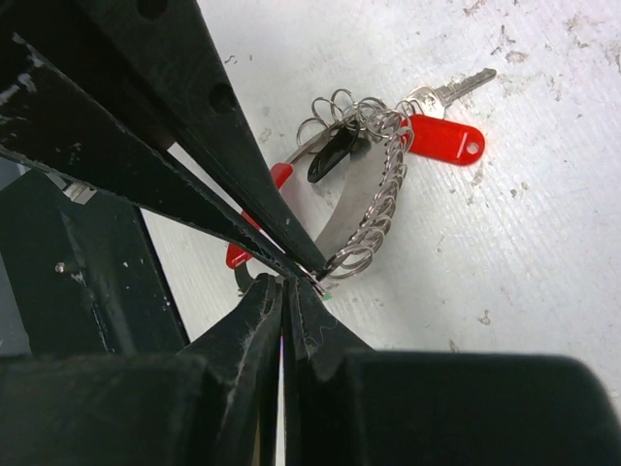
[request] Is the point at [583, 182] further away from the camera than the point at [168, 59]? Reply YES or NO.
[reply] YES
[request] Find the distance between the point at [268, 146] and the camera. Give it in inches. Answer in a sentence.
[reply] From where the picture was taken, the point at [268, 146] is about 11 inches away.
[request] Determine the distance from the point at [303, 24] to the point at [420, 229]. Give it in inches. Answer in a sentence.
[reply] A string stretched from the point at [303, 24] to the point at [420, 229] would measure 6 inches.
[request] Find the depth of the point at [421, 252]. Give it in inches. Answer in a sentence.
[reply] From the lens, the point at [421, 252] is about 10 inches away.
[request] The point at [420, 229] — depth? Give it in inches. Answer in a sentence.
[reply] Measured from the camera, the point at [420, 229] is 10 inches away.
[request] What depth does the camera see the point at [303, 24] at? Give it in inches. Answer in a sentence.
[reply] The image puts the point at [303, 24] at a depth of 11 inches.
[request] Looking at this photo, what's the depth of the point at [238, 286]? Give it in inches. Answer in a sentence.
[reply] Measured from the camera, the point at [238, 286] is 11 inches away.
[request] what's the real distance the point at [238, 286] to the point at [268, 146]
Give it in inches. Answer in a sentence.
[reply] The distance separating the point at [238, 286] and the point at [268, 146] is roughly 4 inches.
